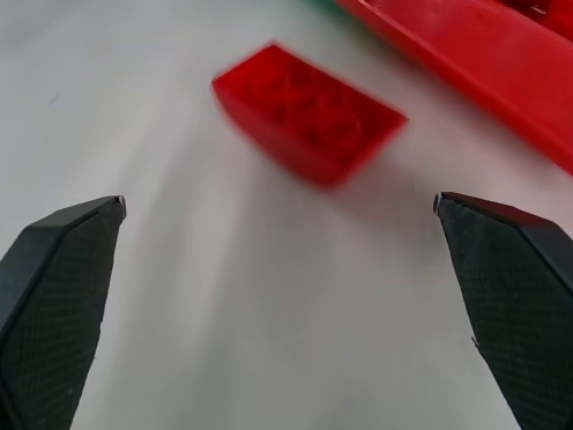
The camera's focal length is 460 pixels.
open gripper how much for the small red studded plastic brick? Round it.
About 4cm
